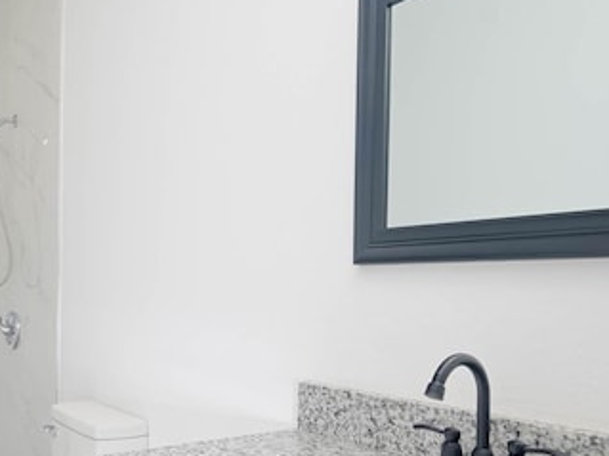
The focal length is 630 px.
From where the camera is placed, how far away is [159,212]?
1893 mm

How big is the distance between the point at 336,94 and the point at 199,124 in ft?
1.62

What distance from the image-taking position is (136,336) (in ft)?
6.43

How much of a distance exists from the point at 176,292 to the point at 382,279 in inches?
28.9

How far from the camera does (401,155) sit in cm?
130

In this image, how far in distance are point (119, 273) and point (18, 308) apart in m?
1.00

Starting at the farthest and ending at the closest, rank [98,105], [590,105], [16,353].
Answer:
[16,353] → [98,105] → [590,105]

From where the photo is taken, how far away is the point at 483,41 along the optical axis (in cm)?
122

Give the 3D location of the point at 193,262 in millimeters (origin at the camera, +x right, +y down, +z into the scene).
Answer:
(-312, 96, 1746)

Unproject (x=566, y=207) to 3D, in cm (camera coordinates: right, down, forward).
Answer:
(39, -3, 107)

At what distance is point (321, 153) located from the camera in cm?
143

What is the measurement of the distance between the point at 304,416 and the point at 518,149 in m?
0.66

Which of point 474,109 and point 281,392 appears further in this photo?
point 281,392

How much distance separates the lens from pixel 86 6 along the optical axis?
234cm

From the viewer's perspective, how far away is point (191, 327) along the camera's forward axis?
5.70ft

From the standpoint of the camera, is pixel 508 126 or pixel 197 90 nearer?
pixel 508 126

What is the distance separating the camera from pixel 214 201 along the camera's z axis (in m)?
1.69

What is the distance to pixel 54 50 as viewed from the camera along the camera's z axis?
8.32 ft

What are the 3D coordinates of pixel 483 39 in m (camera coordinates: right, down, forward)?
(0.30, -0.32, 1.22)

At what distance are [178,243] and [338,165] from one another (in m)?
0.62

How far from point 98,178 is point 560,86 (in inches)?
61.5

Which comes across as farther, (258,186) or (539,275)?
(258,186)

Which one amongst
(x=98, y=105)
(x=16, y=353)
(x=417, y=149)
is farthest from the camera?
(x=16, y=353)
